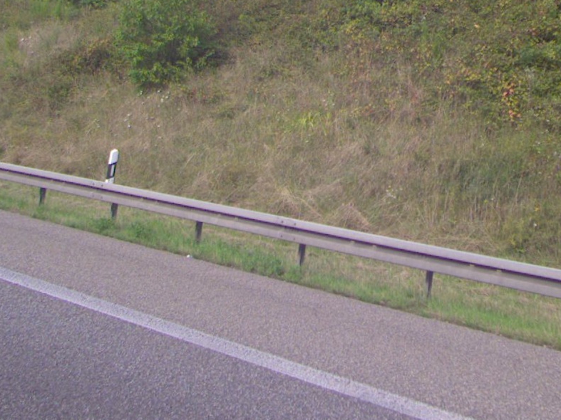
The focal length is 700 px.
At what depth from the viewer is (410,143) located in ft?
51.0

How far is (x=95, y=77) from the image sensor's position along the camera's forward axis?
2433 centimetres

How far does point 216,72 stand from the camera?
874 inches

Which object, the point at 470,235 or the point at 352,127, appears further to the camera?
the point at 352,127

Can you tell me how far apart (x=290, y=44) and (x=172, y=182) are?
7.76 metres

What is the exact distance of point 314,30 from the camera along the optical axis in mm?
22370

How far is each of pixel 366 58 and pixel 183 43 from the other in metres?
6.29

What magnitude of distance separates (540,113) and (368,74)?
5.24 metres

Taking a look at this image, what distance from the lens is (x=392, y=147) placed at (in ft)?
51.6

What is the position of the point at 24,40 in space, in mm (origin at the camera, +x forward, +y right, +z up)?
(30727, -10828, 7003)

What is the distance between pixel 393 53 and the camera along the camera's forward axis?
19.0 metres

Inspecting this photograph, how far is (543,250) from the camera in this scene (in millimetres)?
11464

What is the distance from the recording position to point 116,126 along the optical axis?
2028 centimetres

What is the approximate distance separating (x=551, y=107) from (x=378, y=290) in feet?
27.1

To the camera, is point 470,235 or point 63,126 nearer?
point 470,235

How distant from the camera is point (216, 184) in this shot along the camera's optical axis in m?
15.7

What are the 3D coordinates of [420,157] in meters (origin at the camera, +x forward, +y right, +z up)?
(14.86, 3.02, 1.08)

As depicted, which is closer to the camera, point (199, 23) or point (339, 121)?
point (339, 121)

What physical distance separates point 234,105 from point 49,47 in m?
13.3

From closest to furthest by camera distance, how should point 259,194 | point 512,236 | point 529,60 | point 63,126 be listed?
point 512,236, point 259,194, point 529,60, point 63,126

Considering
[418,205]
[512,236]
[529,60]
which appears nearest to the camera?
[512,236]

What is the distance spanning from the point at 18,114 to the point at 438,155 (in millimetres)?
13926

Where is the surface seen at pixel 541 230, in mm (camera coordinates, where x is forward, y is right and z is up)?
(11763, 4480, -333)
